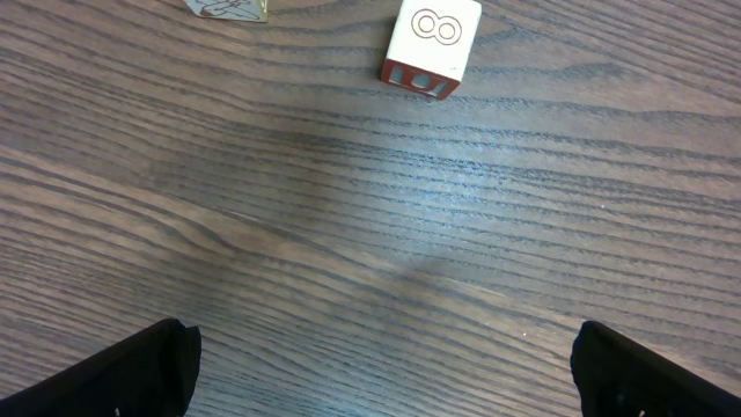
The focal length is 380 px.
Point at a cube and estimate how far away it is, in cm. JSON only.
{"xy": [435, 27], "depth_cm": 14.2}
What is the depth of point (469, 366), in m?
0.177
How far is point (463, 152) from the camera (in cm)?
17.4
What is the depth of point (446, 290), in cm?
17.5
